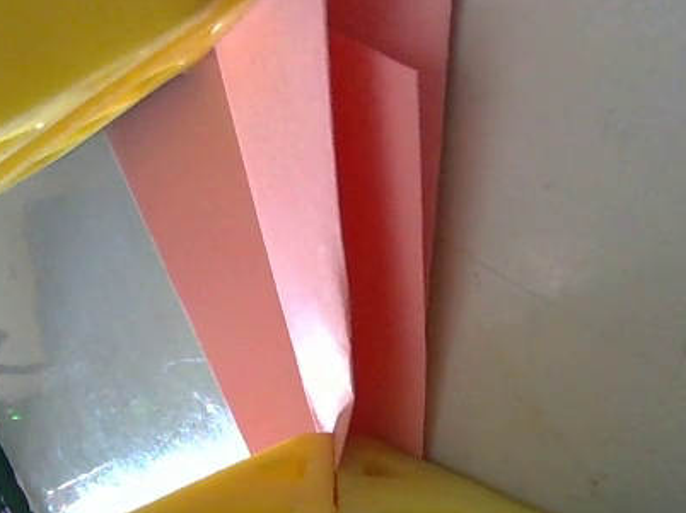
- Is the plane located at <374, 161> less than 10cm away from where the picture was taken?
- yep
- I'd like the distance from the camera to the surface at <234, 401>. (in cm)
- 11.9cm
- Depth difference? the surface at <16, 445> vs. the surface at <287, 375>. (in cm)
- 23.2cm
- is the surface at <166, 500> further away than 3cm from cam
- yep
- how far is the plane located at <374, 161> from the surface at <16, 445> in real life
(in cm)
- 32.9cm
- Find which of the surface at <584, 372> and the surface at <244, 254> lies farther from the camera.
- the surface at <244, 254>
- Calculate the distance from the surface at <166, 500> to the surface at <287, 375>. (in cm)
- 3.3cm
